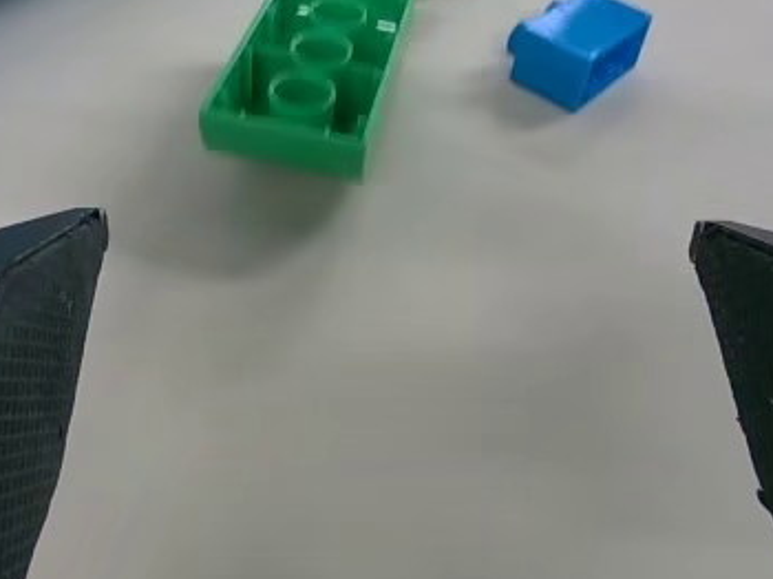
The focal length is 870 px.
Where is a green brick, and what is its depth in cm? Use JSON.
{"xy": [299, 98], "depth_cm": 17.1}
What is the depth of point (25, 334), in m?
0.076
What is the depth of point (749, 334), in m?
0.091
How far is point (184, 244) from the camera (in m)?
0.165
